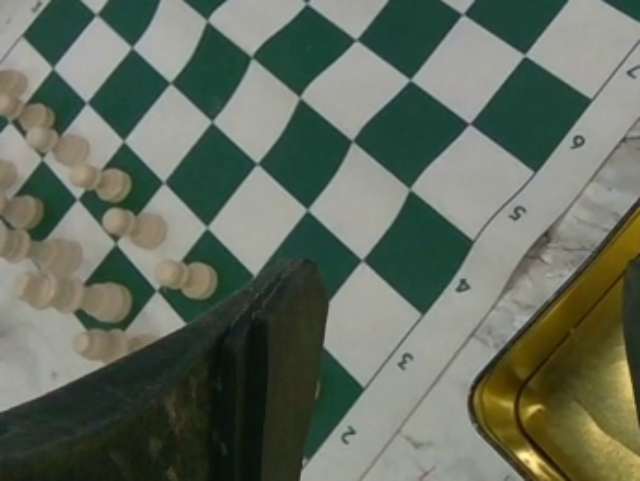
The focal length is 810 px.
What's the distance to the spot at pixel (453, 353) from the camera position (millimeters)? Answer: approx. 314 millimeters
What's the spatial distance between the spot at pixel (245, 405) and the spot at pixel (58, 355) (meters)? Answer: approx. 0.33 meters
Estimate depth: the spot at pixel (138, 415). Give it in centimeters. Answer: approx. 9 centimeters
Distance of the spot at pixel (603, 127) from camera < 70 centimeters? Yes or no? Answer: yes
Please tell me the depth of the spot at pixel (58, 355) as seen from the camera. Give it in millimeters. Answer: approx. 416 millimeters
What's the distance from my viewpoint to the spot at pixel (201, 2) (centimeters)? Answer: approx. 42 centimeters
